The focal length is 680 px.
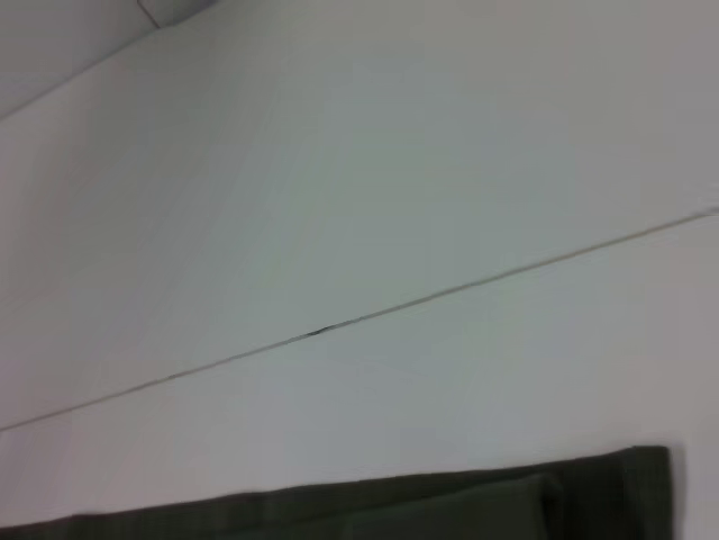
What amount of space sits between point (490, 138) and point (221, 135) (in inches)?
11.63

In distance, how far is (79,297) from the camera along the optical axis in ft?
1.884

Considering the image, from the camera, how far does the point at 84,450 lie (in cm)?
43.8

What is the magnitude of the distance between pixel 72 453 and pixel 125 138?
408 millimetres

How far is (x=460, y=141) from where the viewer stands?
43.8cm

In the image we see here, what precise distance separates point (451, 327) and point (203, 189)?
314mm

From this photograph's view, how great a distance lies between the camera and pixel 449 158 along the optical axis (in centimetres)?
43.2

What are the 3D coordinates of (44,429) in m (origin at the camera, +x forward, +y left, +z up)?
(0.477, 0.223, -0.108)

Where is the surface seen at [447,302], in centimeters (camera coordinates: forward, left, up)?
(35.6, -4.3, -1.5)

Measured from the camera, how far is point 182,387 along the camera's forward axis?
1.401 ft

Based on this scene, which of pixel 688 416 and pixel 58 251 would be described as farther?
pixel 58 251

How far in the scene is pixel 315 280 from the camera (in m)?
0.425

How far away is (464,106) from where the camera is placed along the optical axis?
46.0cm

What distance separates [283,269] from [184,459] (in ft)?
0.438

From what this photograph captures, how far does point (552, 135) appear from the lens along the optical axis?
39.7 centimetres

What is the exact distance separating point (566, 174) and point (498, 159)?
5.0cm

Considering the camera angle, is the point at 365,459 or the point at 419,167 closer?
the point at 365,459

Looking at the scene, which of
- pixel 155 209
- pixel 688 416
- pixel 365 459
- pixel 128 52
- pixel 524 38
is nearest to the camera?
pixel 688 416

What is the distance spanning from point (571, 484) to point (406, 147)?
0.268 meters

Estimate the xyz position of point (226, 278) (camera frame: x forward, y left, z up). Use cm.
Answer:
(47.8, 9.8, -0.4)

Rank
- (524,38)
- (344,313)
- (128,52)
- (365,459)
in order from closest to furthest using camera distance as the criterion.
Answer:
(365,459), (344,313), (524,38), (128,52)

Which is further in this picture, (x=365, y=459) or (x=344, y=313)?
(x=344, y=313)

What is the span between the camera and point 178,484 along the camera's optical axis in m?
0.376
